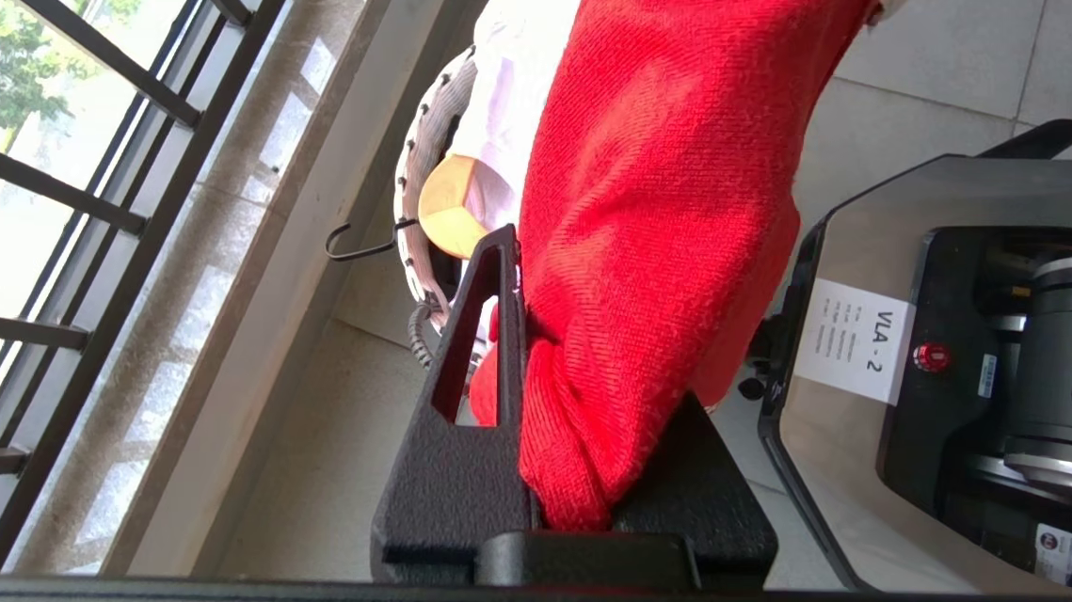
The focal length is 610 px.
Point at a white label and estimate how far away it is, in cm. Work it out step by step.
Pixel: (855, 340)
Edge pixels: (842, 389), (866, 291)
Span in the image = √((866 - 842)² + (389 - 291)²) = 101 px
Real span ≈ 10.6 cm
Distance from the camera = focal length · real span / span in the image = 610 · 10.6 / 101 = 64.0 cm
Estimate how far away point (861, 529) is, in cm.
62.8
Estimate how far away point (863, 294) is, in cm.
63.3
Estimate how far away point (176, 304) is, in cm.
71.3
